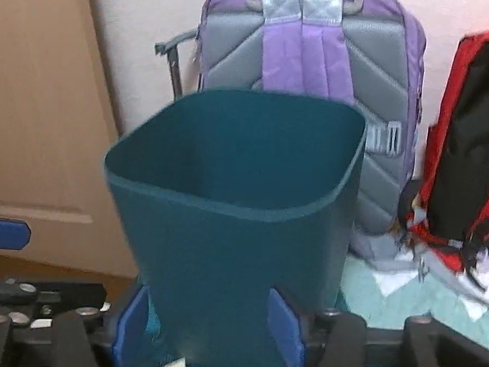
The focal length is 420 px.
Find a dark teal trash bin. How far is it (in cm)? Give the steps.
Location: (234, 189)
Opposite edges: (199, 364), (245, 90)
Size in pixels = √((245 - 199)² + (364 - 90)²) = 278 px
Real size ≈ 33.6 cm
Distance from the camera = focal length × real size / size in pixels = 420 × 33.6 / 278 = 50.8 cm
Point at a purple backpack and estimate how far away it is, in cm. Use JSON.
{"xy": [296, 28], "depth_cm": 47.3}
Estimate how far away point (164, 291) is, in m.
0.416
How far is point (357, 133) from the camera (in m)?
0.407
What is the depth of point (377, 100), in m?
0.485
